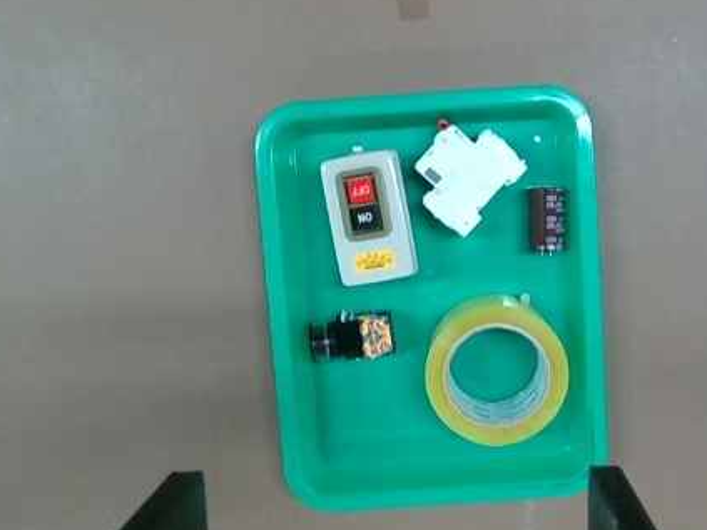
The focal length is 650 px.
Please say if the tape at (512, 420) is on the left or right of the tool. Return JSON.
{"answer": "right"}
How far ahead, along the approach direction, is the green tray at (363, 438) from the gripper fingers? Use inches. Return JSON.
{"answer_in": 14.8}
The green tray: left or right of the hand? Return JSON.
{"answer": "left"}
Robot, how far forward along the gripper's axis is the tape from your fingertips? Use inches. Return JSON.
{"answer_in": 13.1}
